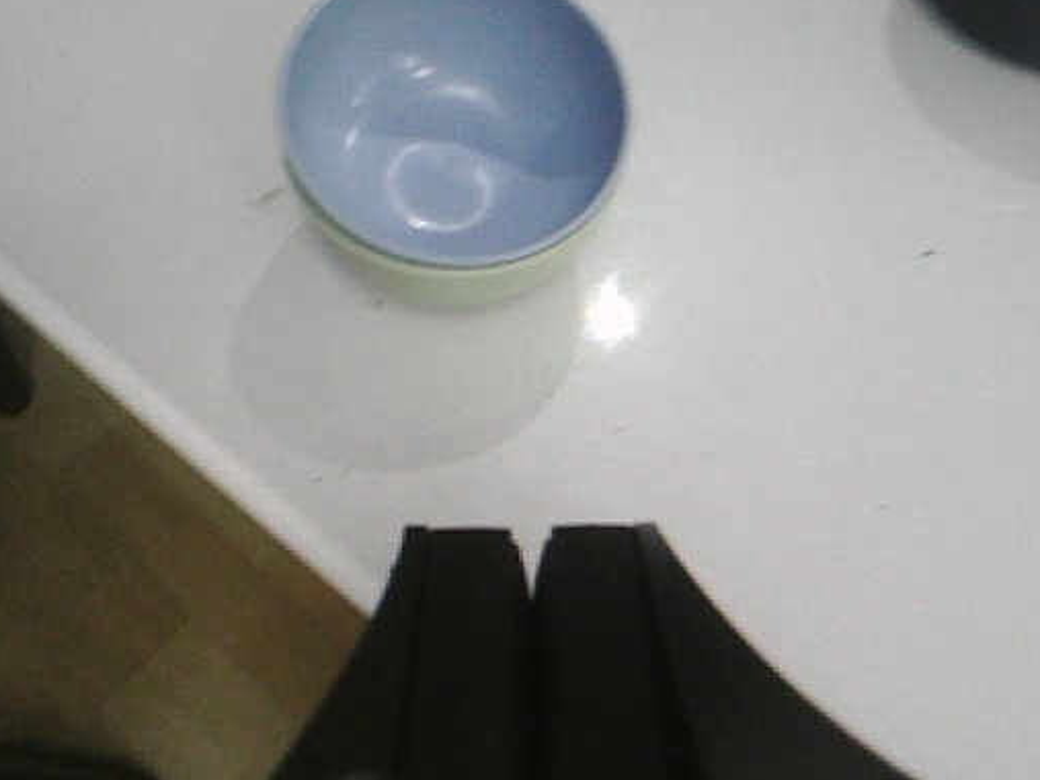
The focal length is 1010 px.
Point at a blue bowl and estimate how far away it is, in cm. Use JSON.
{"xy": [452, 95], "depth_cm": 43.8}
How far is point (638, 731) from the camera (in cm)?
8.4
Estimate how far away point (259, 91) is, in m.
0.479
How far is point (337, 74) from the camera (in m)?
0.407
